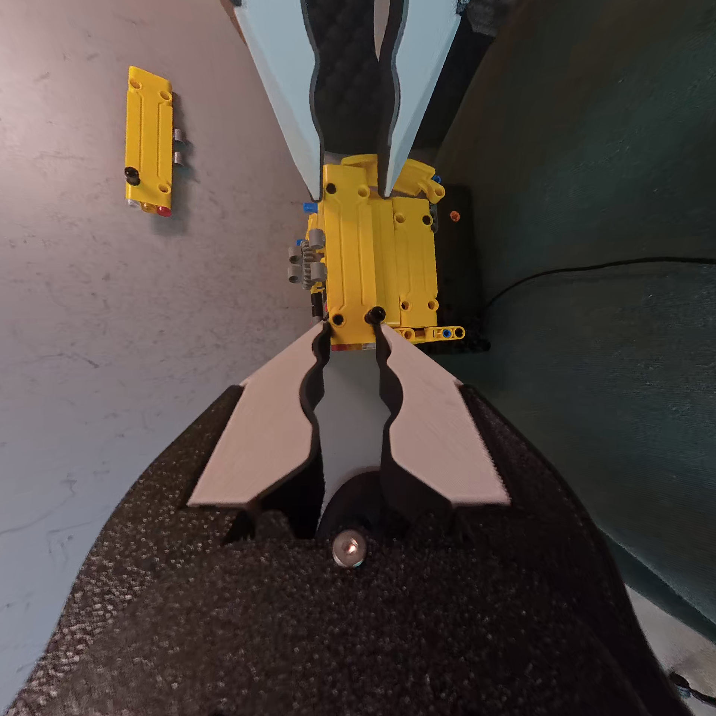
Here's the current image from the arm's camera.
From the lens, the grey table at (97, 348) is about nineteen centimetres away.
Between the separate yellow panel at (149, 135) and the spot at pixel (702, 386), the greater distance from the camera belongs to the separate yellow panel at (149, 135).
The distance of the yellow brick assembly at (377, 263) from the grey table at (97, 348) is about eighteen centimetres.
The camera sees the yellow brick assembly at (377, 263) at a depth of sixteen centimetres.
As the crow flies, the spot at pixel (400, 132) to the separate yellow panel at (149, 135) is seventeen centimetres.
From the viewpoint, the spot at pixel (493, 131) is farther than the black pin at (375, 314) by approximately three centimetres.
